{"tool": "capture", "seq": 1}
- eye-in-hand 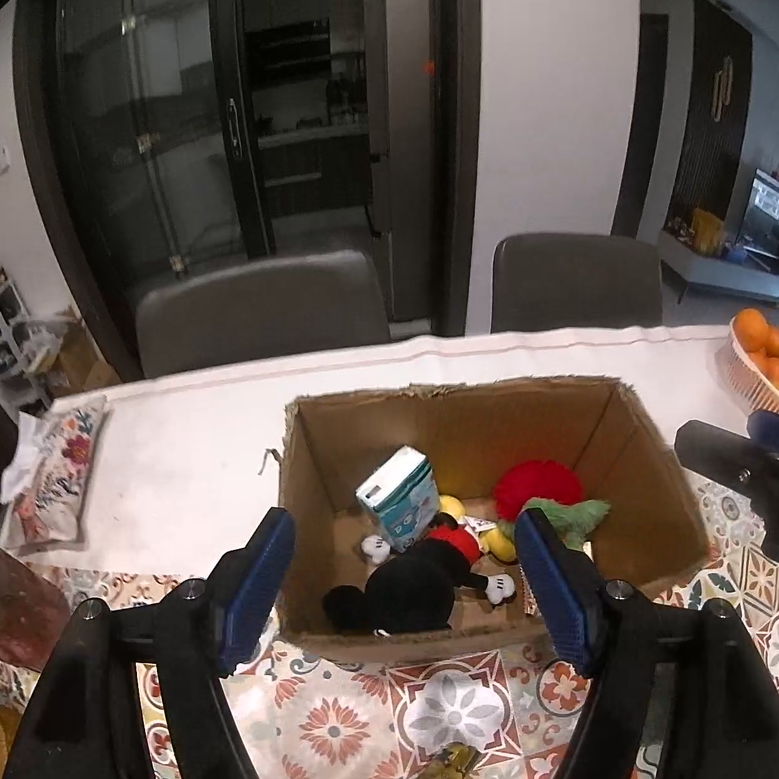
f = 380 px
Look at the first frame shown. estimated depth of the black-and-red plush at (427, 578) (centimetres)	24
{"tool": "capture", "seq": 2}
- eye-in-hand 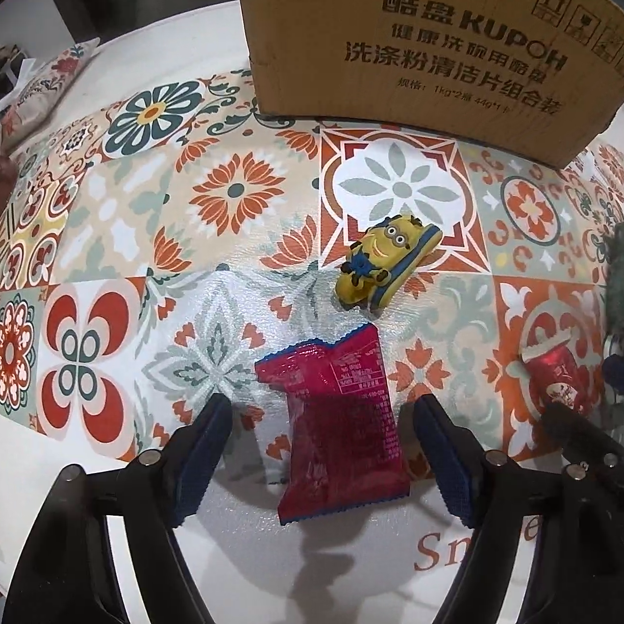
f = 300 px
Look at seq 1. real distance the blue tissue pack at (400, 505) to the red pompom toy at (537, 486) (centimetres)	11
